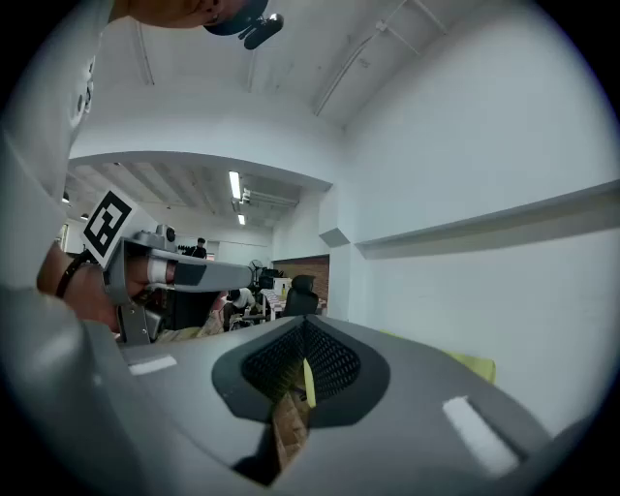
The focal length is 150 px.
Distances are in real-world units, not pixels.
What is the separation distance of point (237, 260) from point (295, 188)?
13.150 feet

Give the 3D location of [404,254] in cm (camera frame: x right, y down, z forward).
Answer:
(73.3, 7.0, 101.6)

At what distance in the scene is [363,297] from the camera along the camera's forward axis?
134.7cm

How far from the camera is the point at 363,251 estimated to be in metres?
1.423

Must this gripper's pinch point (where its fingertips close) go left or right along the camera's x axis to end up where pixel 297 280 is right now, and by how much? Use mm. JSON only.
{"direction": "left", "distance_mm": 112}

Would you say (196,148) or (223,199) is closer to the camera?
(196,148)

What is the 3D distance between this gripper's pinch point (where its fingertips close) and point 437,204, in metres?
0.973

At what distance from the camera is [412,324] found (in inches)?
33.50

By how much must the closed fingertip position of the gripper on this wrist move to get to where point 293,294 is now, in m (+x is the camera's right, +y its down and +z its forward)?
(-0.169, 0.468, 1.406)

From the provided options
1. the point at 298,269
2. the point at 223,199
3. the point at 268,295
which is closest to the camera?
the point at 268,295

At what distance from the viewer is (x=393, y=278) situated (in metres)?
1.081

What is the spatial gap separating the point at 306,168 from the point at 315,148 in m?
0.336

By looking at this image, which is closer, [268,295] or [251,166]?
[251,166]

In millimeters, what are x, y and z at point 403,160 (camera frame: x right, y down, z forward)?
(699, -633, 892)

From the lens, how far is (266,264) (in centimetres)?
620.6

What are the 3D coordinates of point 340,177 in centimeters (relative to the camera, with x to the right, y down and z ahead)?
(33.5, -73.1, 148.5)

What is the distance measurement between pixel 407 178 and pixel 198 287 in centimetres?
120.5

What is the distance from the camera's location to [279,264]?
213.47 inches

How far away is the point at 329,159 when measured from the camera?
156.6 centimetres

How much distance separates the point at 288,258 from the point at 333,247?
231.5cm

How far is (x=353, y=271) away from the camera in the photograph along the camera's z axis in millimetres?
1348

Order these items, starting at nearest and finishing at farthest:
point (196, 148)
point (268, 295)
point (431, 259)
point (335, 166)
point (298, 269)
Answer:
point (431, 259) → point (196, 148) → point (335, 166) → point (268, 295) → point (298, 269)

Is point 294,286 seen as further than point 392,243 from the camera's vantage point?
Yes

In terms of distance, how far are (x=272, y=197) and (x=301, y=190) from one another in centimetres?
72.3

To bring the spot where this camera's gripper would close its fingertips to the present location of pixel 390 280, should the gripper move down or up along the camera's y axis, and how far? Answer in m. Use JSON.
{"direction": "down", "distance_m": 0.238}

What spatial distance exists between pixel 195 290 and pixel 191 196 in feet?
20.951

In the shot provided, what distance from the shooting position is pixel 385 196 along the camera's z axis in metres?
1.058
